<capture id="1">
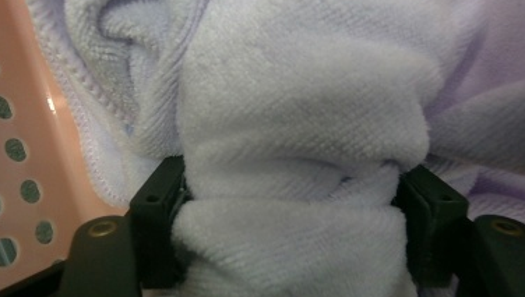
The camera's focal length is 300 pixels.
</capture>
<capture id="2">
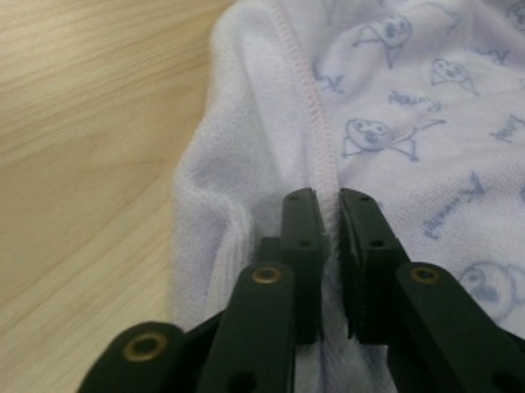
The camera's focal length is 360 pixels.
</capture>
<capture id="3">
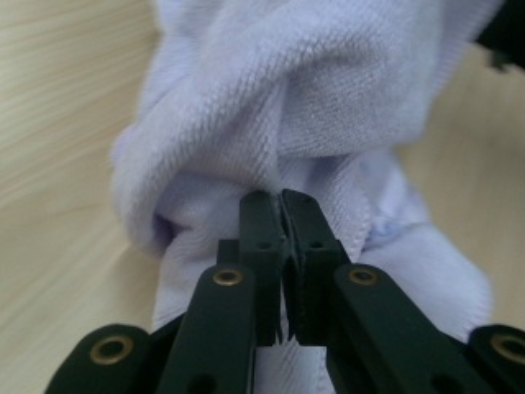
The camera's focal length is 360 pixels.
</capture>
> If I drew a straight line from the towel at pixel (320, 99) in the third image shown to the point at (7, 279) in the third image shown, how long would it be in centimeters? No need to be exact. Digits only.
13
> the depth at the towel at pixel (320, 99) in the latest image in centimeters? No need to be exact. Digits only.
10
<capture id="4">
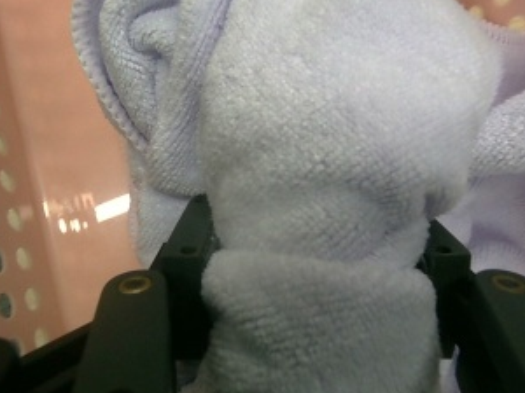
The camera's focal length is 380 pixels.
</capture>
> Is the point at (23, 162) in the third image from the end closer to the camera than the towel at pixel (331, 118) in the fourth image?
No
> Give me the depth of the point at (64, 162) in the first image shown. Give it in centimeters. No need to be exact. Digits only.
13
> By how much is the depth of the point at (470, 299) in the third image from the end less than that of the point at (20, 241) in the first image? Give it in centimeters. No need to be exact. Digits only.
4
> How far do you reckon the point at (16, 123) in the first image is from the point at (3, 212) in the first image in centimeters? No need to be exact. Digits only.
3
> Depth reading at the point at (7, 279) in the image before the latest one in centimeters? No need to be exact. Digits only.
13
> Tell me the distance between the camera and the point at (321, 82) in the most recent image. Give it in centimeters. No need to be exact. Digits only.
7
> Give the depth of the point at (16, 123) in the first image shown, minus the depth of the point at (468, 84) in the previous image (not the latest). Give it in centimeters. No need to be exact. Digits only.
-25
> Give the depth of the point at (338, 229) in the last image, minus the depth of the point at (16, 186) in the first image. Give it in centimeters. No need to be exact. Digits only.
-3
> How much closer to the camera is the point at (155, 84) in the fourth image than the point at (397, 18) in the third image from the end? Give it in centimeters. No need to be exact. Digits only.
8
